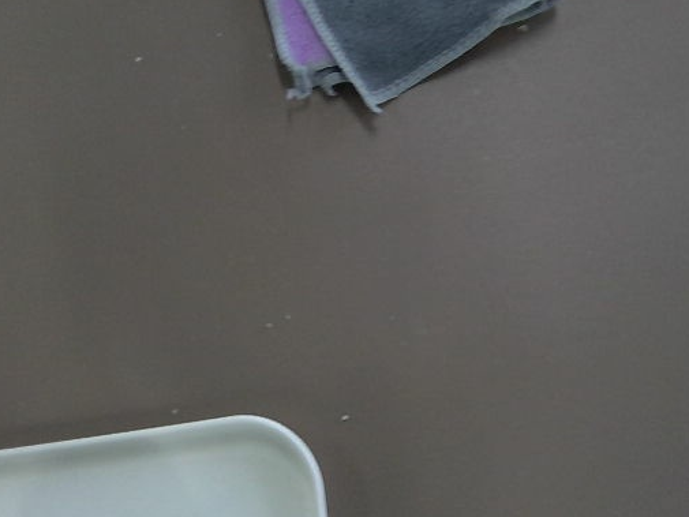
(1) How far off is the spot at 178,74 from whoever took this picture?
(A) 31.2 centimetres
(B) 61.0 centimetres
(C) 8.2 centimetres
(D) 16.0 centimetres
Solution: (A)
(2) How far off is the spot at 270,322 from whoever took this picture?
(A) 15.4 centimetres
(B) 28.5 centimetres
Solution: (B)
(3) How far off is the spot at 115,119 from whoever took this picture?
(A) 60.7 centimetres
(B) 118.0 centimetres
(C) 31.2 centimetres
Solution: (C)
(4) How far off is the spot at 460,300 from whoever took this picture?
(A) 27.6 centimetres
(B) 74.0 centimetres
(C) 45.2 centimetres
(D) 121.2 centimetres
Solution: (A)
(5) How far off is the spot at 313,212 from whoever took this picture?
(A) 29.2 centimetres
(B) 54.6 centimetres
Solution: (A)
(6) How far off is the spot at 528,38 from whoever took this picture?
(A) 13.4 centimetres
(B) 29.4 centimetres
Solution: (B)
